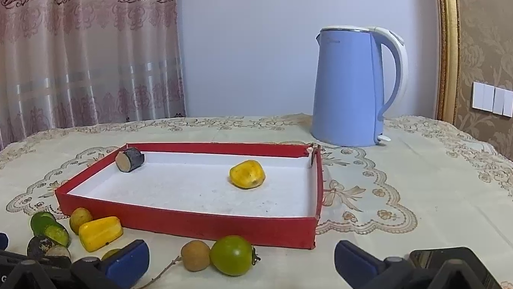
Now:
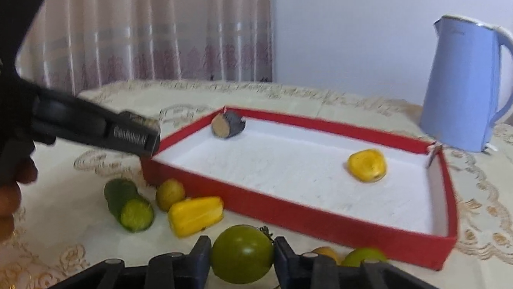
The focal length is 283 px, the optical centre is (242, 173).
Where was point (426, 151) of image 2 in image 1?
[306, 153]
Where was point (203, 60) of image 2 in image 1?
[117, 103]
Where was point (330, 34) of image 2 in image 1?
[235, 63]
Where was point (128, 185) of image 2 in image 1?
[47, 216]
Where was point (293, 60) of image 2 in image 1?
[202, 92]
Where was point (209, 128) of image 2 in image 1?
[114, 165]
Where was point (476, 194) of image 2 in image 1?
[361, 182]
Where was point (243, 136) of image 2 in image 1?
[143, 167]
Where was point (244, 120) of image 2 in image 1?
[143, 153]
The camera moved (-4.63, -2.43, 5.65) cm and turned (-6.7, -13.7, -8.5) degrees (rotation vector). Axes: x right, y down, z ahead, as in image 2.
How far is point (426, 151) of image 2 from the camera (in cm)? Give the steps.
Match in image 1: (306, 153)
Lens distortion: too large to triangulate
Depth ≈ 30.6 cm
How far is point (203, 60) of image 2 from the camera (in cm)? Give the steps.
Match in image 1: (117, 103)
Lens distortion: too large to triangulate
Depth ≈ 113.8 cm
